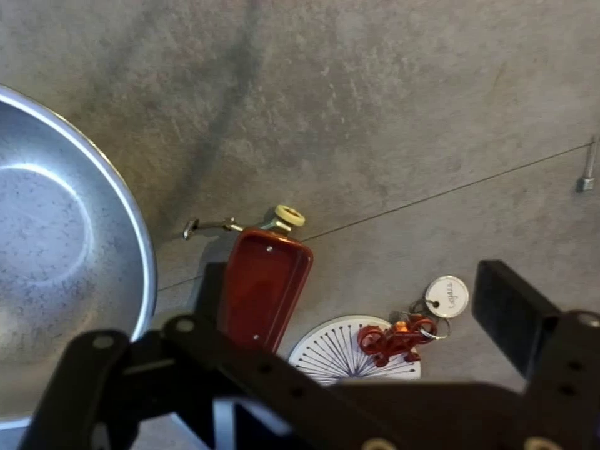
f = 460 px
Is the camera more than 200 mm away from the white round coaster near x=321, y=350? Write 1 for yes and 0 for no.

1

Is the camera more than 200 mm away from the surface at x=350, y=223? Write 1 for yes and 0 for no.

1

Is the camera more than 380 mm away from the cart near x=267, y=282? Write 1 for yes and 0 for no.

0

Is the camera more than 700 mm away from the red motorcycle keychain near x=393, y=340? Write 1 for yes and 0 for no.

0

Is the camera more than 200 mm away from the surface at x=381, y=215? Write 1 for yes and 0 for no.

1

